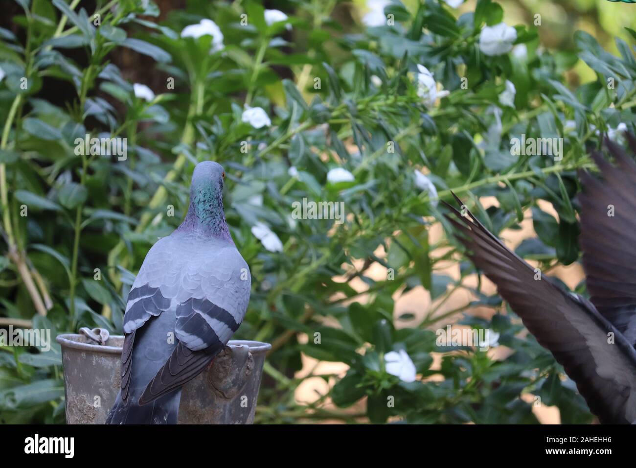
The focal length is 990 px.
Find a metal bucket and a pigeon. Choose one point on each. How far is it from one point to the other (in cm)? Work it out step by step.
Metal bucket: pixel (197, 395), depth ≈ 111.2 cm
Pigeon: pixel (180, 306), depth ≈ 108.3 cm
Gap across the image ≈ 10.2 cm
Depth gap = 111.2 - 108.3 = 2.9 cm
Distance = √(gap across the image² + depth gap²) = √(10.2² + 2.9²) = 10.6 cm
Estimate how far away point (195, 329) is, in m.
1.062
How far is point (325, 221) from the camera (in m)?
1.569
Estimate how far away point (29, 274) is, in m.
1.578
